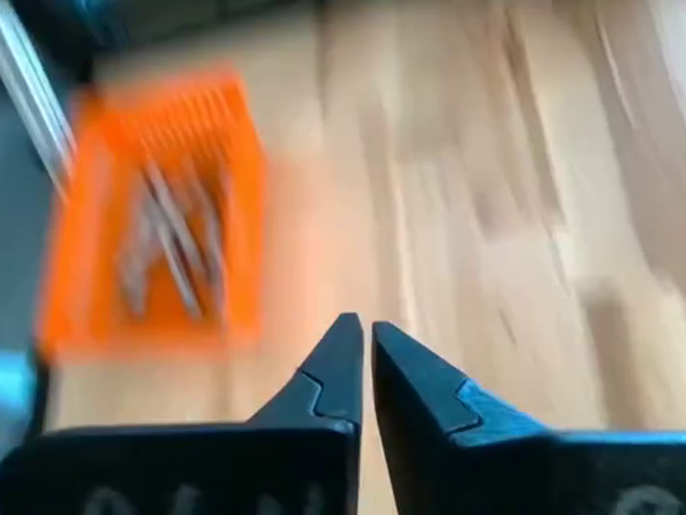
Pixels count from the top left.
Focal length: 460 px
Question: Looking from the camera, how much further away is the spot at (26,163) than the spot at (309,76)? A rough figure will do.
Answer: I'd say 122 centimetres.

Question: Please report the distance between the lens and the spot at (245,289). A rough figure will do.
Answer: I'd estimate 25 centimetres.

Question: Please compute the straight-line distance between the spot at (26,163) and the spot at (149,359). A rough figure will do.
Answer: Estimated: 162 centimetres.

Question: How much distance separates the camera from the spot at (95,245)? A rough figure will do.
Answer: It's roughly 28 centimetres from the lens.

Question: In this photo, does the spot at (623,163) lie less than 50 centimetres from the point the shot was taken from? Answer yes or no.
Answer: Yes.

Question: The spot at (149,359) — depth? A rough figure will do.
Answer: Depth: 28 centimetres.

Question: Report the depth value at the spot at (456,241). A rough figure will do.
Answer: About 26 centimetres from the camera.

